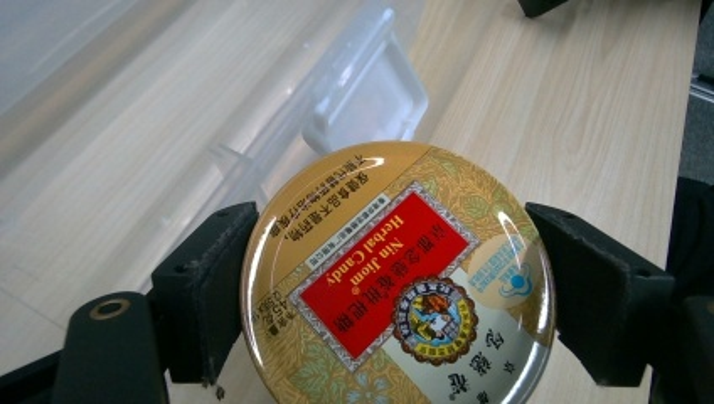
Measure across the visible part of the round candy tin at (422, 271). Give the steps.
Physical size ~ 6.5 cm
Endpoints: (245, 271), (548, 271)
Size in pixels = 548 - 245 = 303 px
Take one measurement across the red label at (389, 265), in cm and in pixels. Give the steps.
Physical size ~ 3.4 cm
Endpoints: (327, 327), (439, 216)
Size in pixels = sqrt((439 - 327)**2 + (327 - 216)**2) = 158 px
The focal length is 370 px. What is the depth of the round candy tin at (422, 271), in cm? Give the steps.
Depth = focal length * physical size / size in pixels = 370 * 6.5 / 303 = 7.9 cm
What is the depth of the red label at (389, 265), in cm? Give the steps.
Depth = focal length * physical size / size in pixels = 370 * 3.4 / 158 = 8.0 cm
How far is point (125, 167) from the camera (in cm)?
22.9
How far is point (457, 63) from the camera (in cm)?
28.2
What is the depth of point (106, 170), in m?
0.228
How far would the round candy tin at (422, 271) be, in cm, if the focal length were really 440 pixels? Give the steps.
Depth = focal length * physical size / size in pixels = 440 * 6.5 / 303 = 9.4 cm
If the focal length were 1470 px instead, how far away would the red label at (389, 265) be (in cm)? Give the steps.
Depth = focal length * physical size / size in pixels = 1470 * 3.4 / 158 = 31.6 cm
